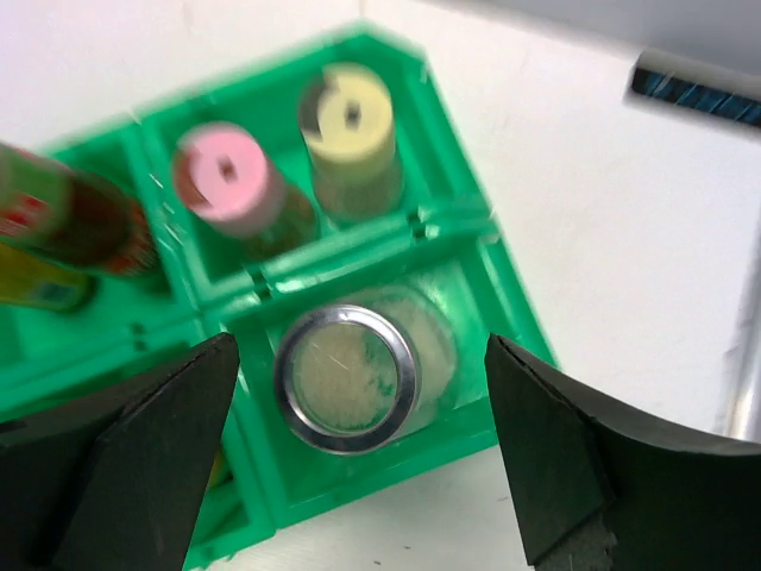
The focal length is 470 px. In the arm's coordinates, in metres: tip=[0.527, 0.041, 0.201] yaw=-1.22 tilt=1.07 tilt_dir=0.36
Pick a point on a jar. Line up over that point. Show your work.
Jar: pixel (365, 365)
Going straight down, the gripper lands at: (369, 355)
Gap right in the image: about -0.002 m
Gap up in the image: about -0.005 m
Image right, in the arm's axes = (cos(yaw), sin(yaw)) = (cos(-1.22), sin(-1.22)) = (0.344, -0.939)
Image up, in the arm's axes = (-sin(yaw), cos(yaw)) = (0.939, 0.344)
Move = gap right * image right + gap up * image up = -0.002 * (0.344, -0.939) + (-0.005) * (0.939, 0.344) = (-0.005, 0.000) m
New position = tip + move = (0.527, 0.041) + (-0.005, 0.000) = (0.522, 0.041) m
Length of the move = sqrt((-0.005)^2 + 0.000^2) = 0.005 m
Lined up before moving (within 0.02 m)? 0.005 < 0.02, so yes
